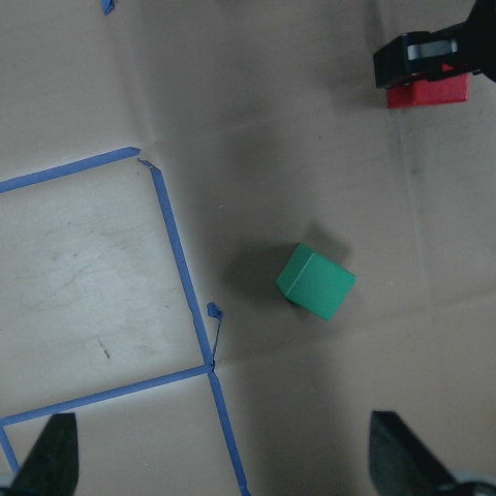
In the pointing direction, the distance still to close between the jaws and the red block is twenty-six centimetres.
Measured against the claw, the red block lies right.
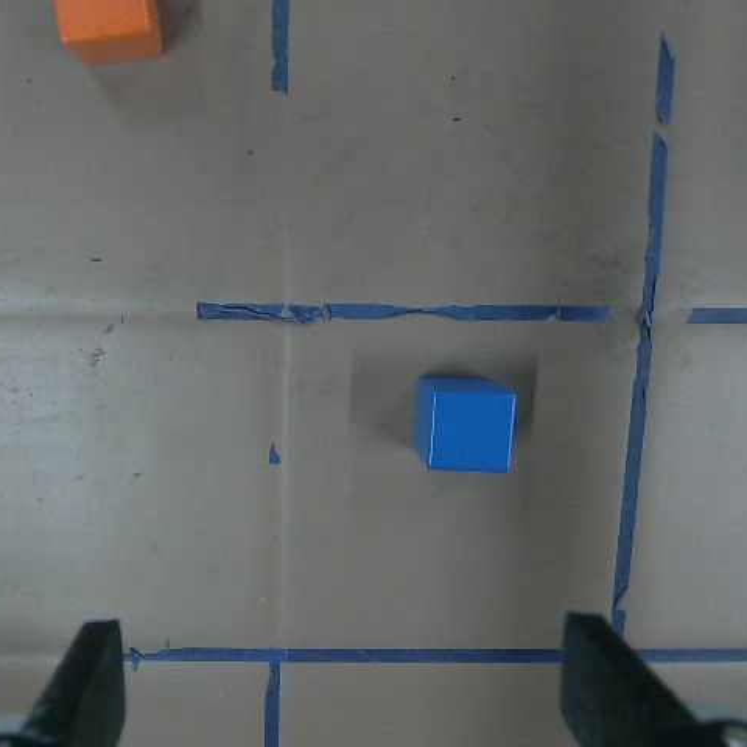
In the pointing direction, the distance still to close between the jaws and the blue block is twenty-six centimetres.
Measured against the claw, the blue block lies right.
